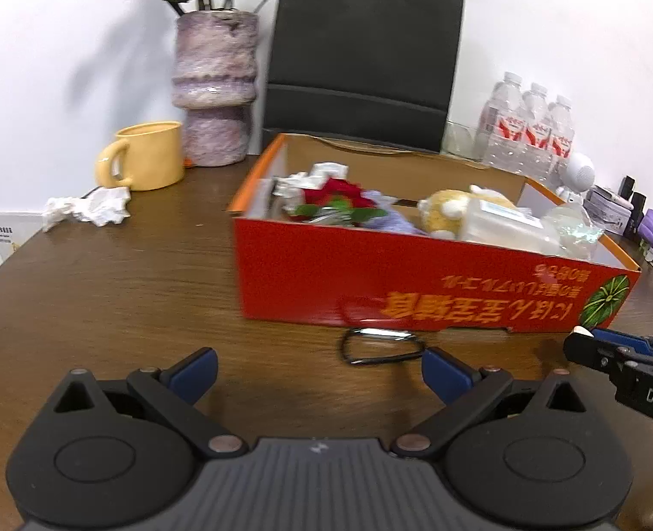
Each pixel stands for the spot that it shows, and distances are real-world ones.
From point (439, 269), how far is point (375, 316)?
0.049 m

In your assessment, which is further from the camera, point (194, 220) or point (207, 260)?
point (194, 220)

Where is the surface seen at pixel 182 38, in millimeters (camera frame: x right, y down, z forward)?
(-198, -319, 333)

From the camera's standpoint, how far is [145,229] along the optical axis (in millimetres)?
280

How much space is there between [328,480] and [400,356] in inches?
5.57

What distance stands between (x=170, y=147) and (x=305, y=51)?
8.61 inches

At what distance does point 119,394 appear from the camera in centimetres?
7.7

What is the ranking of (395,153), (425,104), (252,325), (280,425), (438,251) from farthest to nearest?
(425,104), (395,153), (252,325), (438,251), (280,425)

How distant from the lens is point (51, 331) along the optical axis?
0.157m

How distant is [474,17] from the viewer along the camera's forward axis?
15.38 inches

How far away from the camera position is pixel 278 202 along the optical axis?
0.946 ft

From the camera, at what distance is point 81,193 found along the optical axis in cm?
58.4

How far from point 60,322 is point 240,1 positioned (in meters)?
0.539

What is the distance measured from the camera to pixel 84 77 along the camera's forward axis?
0.439 m

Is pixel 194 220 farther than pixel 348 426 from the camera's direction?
Yes

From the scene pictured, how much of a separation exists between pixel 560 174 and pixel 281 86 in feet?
1.749

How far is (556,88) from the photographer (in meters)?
0.438

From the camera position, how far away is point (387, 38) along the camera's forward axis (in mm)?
347

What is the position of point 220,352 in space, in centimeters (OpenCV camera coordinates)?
(-6.1, 5.0, 17.3)

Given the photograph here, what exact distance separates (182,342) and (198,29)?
1.326ft

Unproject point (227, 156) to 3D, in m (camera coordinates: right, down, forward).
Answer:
(-0.150, -0.166, 0.454)

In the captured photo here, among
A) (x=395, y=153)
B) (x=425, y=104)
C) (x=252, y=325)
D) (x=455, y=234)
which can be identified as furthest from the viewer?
(x=425, y=104)

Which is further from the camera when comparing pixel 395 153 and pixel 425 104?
pixel 425 104
